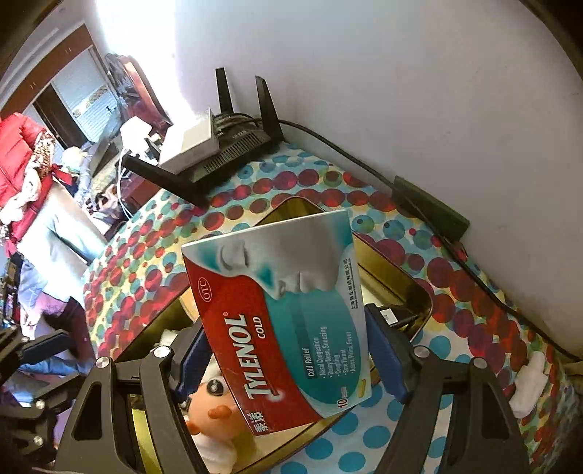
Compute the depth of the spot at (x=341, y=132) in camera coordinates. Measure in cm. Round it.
It's roughly 24 cm from the lens.
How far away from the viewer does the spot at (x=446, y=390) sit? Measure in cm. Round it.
Its depth is about 6 cm.
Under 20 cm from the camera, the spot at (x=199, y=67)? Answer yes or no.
No
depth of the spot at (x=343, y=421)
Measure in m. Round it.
The spot at (x=343, y=421) sits about 0.15 m away.
